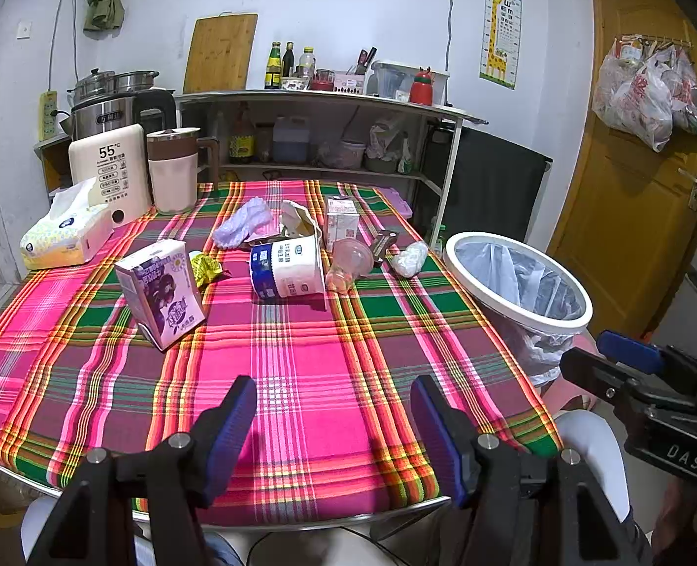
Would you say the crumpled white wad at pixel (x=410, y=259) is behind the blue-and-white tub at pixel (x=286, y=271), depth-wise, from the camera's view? Yes
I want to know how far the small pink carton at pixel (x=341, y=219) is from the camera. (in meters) 0.336
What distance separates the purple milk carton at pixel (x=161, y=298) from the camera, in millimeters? 189
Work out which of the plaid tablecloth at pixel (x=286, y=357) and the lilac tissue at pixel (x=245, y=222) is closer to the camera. plaid tablecloth
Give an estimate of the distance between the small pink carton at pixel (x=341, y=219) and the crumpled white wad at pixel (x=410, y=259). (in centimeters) 8.8
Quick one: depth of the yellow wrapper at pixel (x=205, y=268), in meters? 0.271
